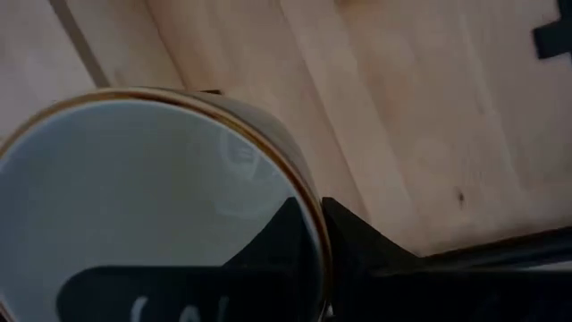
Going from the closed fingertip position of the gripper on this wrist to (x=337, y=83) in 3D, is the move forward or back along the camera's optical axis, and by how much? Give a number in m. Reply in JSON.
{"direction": "forward", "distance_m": 0.183}

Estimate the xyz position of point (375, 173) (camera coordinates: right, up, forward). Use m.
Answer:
(0.093, -0.010, 0.307)

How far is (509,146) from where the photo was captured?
0.886ft

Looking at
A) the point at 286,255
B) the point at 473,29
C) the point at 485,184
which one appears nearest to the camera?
the point at 286,255

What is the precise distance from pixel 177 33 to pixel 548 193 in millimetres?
411

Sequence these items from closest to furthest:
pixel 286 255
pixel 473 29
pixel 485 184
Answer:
pixel 286 255
pixel 473 29
pixel 485 184

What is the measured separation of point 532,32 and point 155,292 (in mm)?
332

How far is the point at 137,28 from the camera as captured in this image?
0.328 metres

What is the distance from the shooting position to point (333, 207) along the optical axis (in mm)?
97

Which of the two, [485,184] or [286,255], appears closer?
[286,255]

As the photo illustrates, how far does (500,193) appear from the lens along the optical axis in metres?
0.283

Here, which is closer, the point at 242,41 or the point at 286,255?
the point at 286,255

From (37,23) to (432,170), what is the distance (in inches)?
13.47

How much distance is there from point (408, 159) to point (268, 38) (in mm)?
190

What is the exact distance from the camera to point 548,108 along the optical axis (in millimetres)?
255

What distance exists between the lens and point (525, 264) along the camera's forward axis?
0.931 ft

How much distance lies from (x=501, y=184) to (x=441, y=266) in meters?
0.101

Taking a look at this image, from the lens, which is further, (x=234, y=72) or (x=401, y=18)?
(x=234, y=72)

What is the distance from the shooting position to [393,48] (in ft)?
0.893

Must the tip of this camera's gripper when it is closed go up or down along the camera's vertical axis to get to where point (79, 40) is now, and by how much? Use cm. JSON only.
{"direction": "up", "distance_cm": 10.1}

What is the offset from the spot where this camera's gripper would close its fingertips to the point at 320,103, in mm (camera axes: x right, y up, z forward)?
(24, 82, 192)

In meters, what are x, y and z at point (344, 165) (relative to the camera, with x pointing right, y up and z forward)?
(0.061, -0.002, 0.313)

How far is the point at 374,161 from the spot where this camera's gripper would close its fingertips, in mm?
212

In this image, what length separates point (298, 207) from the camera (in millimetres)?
91

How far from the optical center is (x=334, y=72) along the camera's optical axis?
0.952ft

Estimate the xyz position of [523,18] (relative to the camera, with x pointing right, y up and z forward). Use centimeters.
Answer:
(20.0, 12.3, 24.3)

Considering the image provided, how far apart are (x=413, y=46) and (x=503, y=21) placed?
0.073 m
